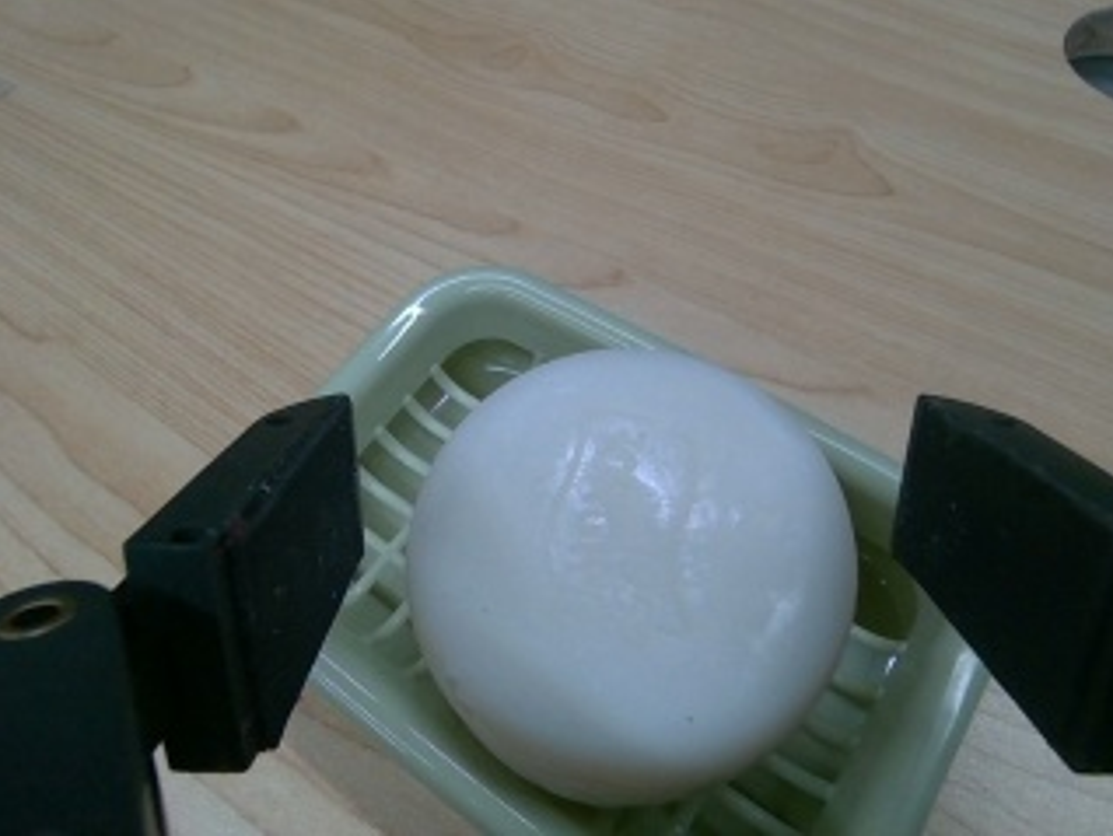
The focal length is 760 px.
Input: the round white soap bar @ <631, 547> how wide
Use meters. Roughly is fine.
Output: 0.06 meters
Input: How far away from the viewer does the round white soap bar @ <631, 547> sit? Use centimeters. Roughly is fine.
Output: 10 centimeters
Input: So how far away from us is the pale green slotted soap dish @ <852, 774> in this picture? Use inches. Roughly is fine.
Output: 4 inches
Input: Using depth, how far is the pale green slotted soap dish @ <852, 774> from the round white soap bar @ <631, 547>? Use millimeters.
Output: 49 millimeters
